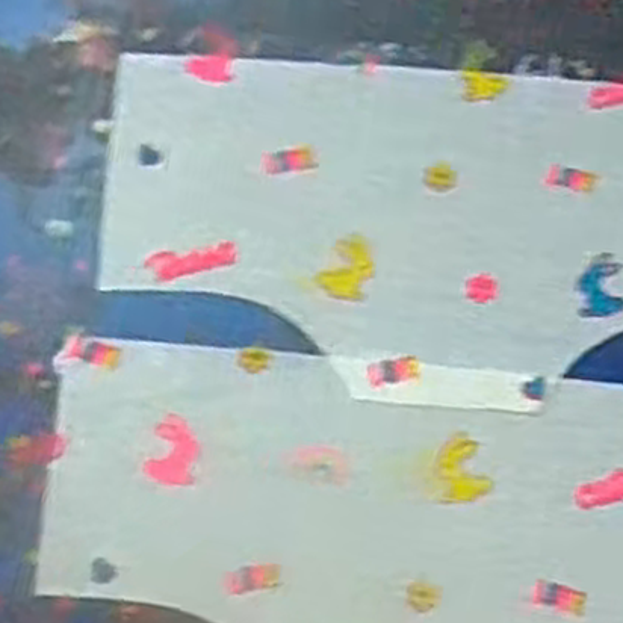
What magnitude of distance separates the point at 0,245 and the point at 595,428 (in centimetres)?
27.2

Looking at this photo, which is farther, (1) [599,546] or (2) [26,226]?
(2) [26,226]

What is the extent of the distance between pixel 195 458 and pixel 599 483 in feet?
0.56

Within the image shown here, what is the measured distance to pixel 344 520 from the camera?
1.573 feet

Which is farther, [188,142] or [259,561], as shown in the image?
[188,142]

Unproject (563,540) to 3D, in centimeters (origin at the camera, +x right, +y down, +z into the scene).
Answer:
(10.5, 9.6, 47.0)

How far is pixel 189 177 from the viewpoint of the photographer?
0.53m

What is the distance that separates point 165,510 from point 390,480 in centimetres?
9.6

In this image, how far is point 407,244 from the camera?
51.3 centimetres

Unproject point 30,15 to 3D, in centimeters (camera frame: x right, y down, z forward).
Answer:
(-12.8, -13.5, 56.3)

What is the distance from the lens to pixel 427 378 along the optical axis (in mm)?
490

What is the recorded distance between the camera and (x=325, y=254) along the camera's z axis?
513 millimetres

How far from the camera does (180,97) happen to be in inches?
21.18

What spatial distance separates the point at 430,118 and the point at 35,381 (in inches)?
8.24

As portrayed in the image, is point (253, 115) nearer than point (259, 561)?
No

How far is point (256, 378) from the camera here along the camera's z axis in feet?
1.63

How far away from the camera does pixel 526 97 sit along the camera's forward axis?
533 mm

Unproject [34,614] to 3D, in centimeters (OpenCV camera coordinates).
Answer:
(-11.3, 12.4, 46.9)

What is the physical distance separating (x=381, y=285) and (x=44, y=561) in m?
0.18

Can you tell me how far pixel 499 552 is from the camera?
470 millimetres

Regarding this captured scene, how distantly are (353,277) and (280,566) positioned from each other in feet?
0.42
